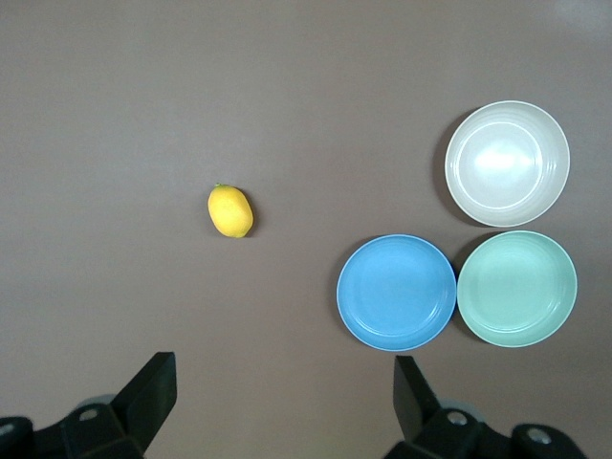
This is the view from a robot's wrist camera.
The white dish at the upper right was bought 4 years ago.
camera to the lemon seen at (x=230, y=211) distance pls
It's roughly 56.8 cm from the lens.

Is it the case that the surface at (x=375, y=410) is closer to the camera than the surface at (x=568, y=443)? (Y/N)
N.

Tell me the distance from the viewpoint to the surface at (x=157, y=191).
About 61.6 cm.

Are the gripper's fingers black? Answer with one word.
Yes

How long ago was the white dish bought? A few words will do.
4 years ago

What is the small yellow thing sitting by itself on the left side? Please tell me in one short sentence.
It is a lemon.

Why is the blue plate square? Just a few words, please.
It's actually round, not square.

